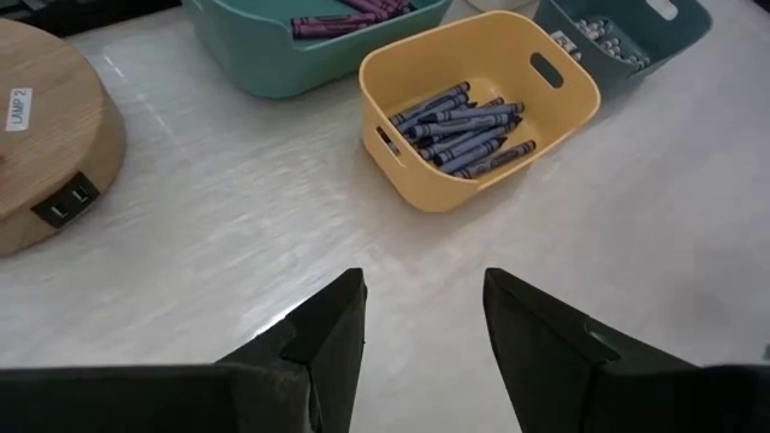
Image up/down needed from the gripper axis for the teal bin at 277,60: Up
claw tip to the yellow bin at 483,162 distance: 199 millimetres
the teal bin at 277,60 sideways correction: Left 80 millimetres
